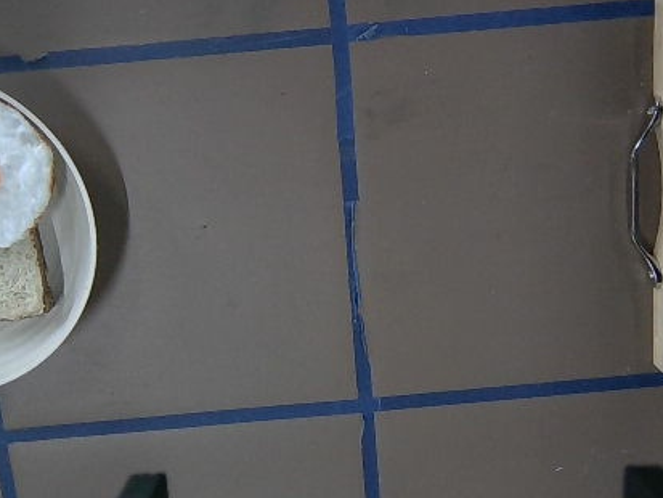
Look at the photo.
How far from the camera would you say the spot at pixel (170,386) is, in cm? 49.3cm
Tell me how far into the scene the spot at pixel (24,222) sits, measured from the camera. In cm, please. 43.9cm
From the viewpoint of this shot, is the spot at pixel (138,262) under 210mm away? nope
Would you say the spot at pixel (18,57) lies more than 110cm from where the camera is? nope
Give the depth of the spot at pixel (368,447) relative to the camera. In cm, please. 50.6cm
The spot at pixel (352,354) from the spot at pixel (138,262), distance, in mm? 149mm
